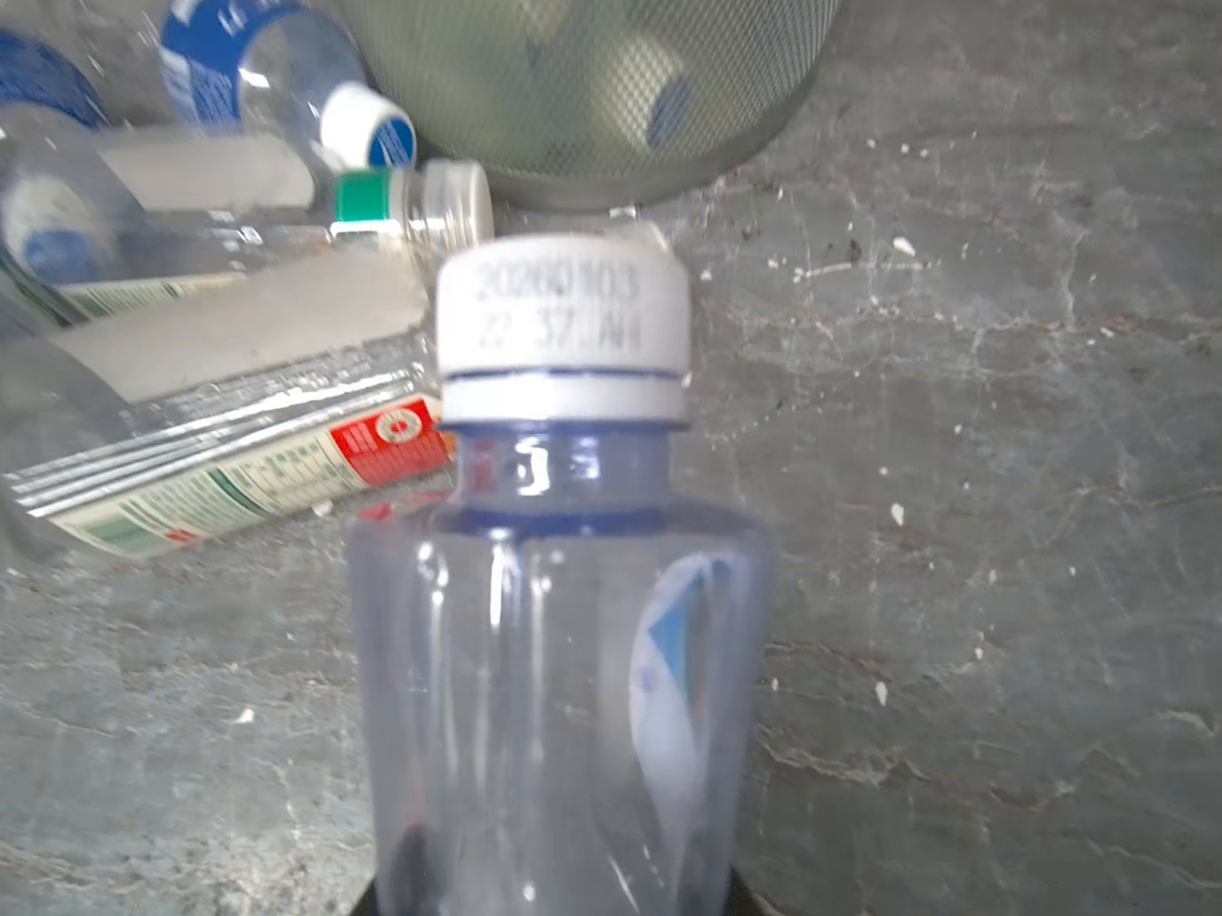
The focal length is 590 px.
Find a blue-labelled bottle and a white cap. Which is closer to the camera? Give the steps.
Blue-labelled bottle: pixel (259, 59), depth: about 21.1 cm
White cap: pixel (564, 315), depth: about 6.9 cm
Compare the depths: 6.9 < 21.1
Closer to the camera: white cap
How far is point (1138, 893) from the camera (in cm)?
16.3
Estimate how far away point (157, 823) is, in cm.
19.3
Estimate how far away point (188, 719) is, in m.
0.202
